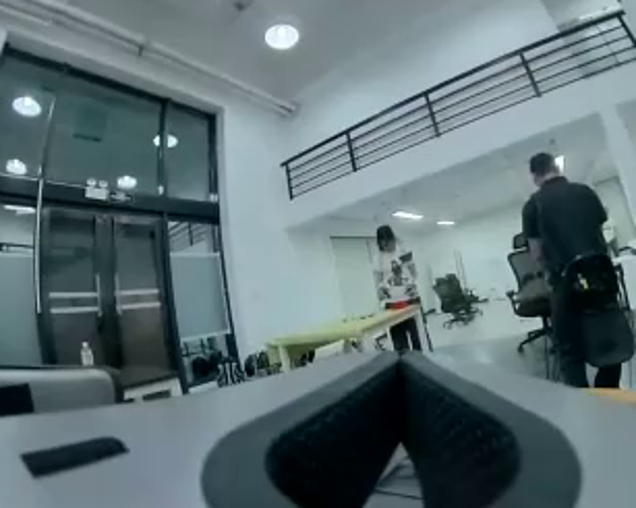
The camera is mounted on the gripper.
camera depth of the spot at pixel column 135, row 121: 4.45 metres
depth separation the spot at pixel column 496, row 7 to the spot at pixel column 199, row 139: 2.03 metres
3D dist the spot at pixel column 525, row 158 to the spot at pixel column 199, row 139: 5.36 metres
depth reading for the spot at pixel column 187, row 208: 4.83 metres
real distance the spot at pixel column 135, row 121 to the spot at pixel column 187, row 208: 1.57 metres
